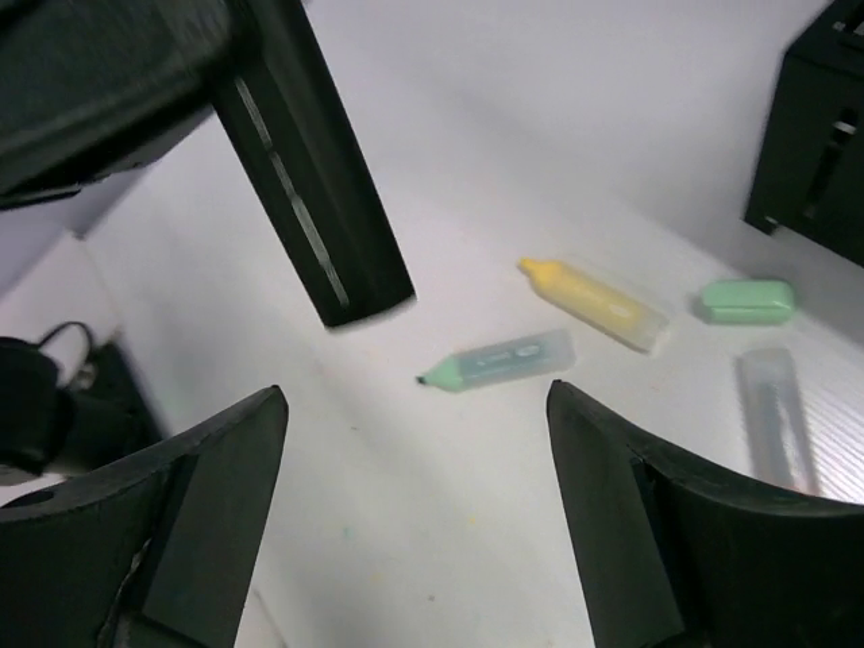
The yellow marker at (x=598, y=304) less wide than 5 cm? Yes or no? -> Yes.
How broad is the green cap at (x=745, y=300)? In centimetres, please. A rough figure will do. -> 2 cm.
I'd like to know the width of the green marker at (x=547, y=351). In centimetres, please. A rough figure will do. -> 2 cm.
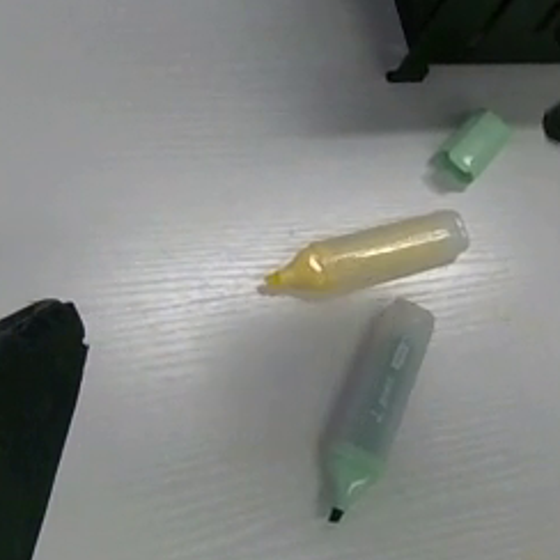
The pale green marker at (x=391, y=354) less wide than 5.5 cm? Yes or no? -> Yes.
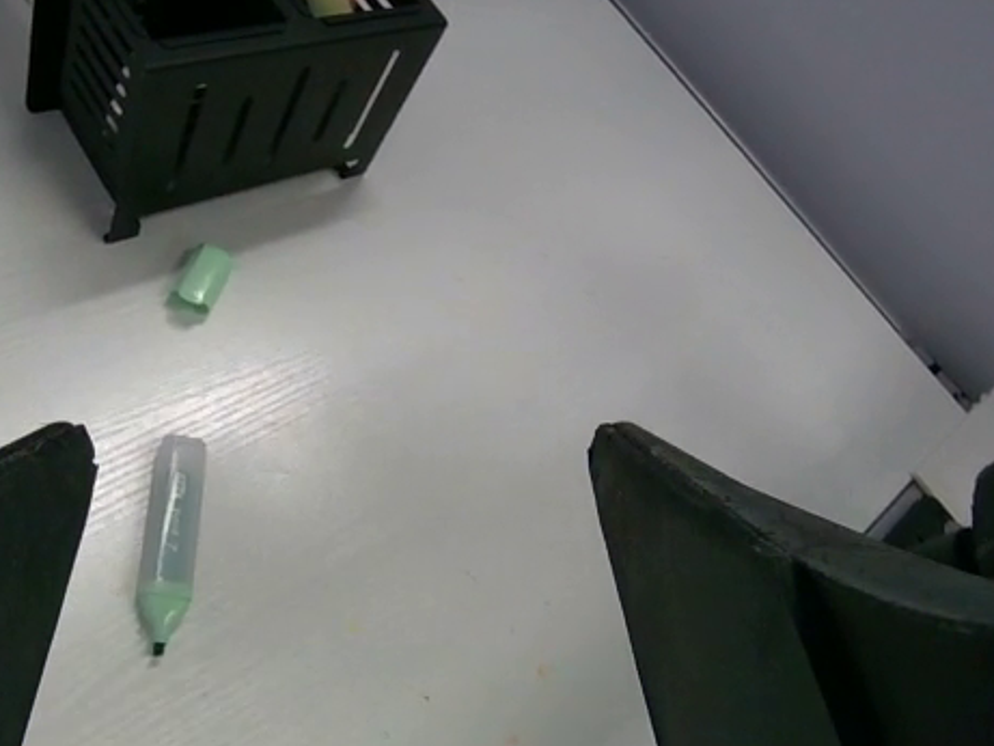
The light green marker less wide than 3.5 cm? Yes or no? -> Yes.
